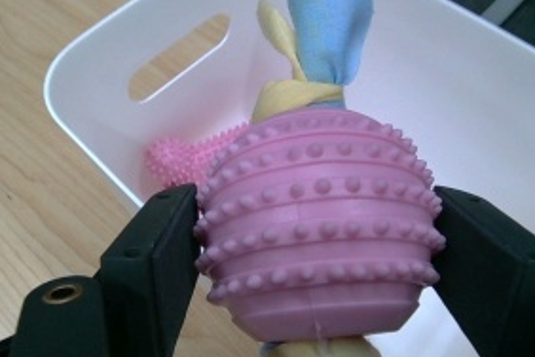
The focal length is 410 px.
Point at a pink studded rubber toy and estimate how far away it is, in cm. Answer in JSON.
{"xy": [317, 234], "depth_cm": 7.4}
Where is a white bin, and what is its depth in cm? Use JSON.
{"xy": [530, 139], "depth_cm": 23.0}
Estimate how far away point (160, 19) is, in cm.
22.3
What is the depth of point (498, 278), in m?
0.075
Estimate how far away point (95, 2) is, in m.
0.413
